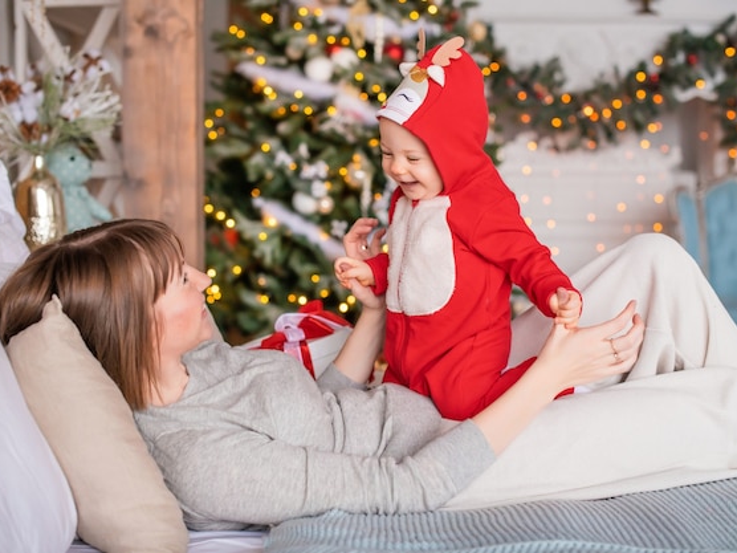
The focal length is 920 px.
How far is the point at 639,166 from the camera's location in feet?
17.6

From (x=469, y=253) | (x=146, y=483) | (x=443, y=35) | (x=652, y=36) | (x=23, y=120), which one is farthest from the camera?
(x=652, y=36)

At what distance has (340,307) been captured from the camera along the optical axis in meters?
3.99

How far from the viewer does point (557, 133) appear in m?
5.39

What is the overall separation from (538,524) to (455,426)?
0.26 m

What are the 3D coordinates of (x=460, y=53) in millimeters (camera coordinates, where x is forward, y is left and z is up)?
(1708, -172, 415)

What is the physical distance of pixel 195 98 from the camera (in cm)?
320

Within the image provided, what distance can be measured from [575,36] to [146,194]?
2.97 metres

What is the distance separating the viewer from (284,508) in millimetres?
1353

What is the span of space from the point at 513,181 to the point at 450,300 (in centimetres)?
387

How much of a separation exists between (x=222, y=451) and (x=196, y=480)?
0.18 feet

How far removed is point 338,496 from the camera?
138 centimetres

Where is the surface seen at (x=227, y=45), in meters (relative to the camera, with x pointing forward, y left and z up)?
(4.09, 0.63, 1.03)

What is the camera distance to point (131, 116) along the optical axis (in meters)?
3.19

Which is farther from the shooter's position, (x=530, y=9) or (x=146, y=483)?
(x=530, y=9)

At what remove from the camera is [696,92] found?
198 inches

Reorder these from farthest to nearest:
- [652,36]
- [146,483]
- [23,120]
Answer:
[652,36] > [23,120] > [146,483]

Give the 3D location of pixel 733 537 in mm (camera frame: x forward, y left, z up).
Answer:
(1351, -540, -386)

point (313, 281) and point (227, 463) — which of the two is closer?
point (227, 463)

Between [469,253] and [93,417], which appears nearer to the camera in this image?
[93,417]

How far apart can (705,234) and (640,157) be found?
1093mm

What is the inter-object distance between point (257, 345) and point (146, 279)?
0.74 meters

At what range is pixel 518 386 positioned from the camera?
147cm
